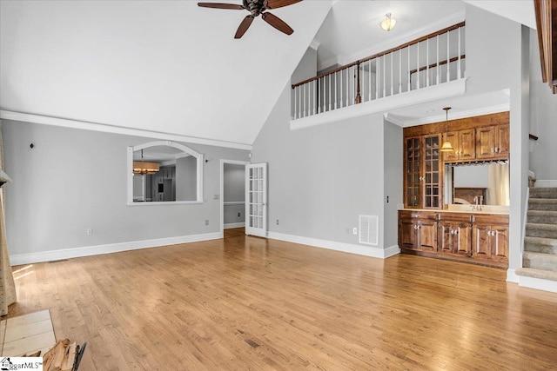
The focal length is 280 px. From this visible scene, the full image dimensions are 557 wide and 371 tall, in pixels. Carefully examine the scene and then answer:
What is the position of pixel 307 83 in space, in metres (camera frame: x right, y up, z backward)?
(0.70, 2.44, -6.79)

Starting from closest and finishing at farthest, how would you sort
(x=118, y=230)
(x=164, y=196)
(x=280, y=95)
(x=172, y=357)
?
(x=172, y=357) → (x=118, y=230) → (x=280, y=95) → (x=164, y=196)

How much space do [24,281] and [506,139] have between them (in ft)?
25.7

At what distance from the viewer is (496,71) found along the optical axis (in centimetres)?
412

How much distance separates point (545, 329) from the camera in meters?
2.63

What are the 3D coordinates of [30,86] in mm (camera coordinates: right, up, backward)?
(-4031, 1609, -4594)

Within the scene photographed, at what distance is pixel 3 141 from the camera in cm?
476

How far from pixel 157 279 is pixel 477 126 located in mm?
5964

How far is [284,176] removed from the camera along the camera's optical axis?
7.24 m

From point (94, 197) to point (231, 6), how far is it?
4503 millimetres

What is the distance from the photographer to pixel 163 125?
638cm

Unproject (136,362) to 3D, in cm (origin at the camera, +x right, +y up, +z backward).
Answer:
(-107, -134, -213)

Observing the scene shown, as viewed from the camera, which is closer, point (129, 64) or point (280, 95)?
point (129, 64)

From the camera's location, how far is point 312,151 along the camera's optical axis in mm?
6562

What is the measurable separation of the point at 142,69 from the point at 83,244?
351 centimetres

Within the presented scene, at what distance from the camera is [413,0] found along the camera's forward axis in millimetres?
5422

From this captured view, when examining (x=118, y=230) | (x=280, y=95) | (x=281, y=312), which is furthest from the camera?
(x=280, y=95)

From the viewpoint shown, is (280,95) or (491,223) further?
(280,95)

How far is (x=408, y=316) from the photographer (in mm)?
2881

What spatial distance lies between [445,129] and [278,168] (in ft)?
12.5

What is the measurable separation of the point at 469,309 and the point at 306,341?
193 centimetres

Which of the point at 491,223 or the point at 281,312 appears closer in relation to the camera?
the point at 281,312

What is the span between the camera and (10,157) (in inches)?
189
